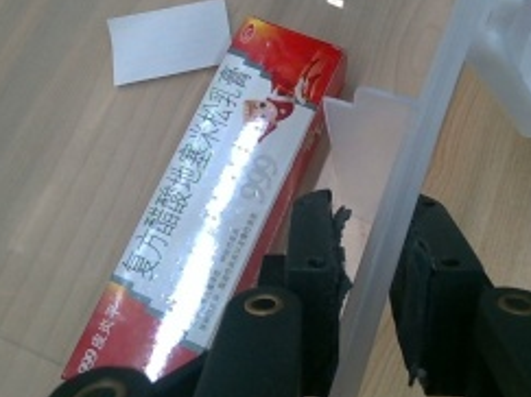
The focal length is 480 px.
Okay, and how long is the white paper slip, in inches? Roughly is fine.
2 inches.
